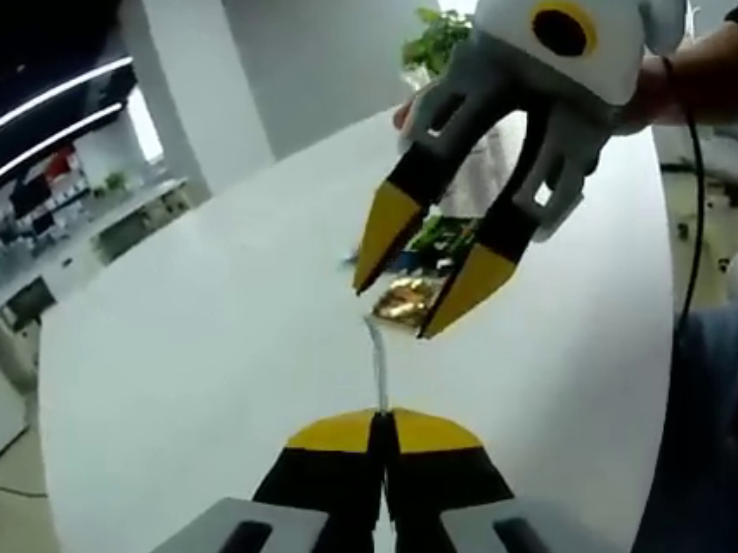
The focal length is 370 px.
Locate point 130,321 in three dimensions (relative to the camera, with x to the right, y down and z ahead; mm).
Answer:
(-358, 75, 467)

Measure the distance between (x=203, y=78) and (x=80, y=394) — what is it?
9.002 feet

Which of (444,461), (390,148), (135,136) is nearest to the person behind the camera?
(444,461)

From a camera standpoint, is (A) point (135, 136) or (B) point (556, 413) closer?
(B) point (556, 413)

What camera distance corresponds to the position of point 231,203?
0.89 m

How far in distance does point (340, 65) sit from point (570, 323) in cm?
308.9

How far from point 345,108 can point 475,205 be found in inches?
113.92

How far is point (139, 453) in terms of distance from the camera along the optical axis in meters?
0.24

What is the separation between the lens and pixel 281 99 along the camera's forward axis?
327.8 centimetres

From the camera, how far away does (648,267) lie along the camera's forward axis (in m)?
0.25

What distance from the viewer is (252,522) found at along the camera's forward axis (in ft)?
0.19

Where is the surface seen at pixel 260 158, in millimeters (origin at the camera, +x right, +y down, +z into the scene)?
(-904, -961, 2841)

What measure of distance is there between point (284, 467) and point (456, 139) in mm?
140

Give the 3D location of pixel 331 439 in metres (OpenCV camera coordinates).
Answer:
(-0.010, 0.044, 0.092)

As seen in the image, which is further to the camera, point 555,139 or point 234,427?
point 234,427

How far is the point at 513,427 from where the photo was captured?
0.19 metres

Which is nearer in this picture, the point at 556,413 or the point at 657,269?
the point at 556,413

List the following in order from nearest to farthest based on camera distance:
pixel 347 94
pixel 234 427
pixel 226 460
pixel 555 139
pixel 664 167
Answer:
1. pixel 555 139
2. pixel 226 460
3. pixel 234 427
4. pixel 664 167
5. pixel 347 94

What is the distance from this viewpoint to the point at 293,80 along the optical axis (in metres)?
3.06

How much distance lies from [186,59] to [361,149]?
224.2 centimetres

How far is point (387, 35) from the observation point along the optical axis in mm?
2344

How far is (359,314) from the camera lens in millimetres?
332

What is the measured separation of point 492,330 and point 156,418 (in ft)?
0.98
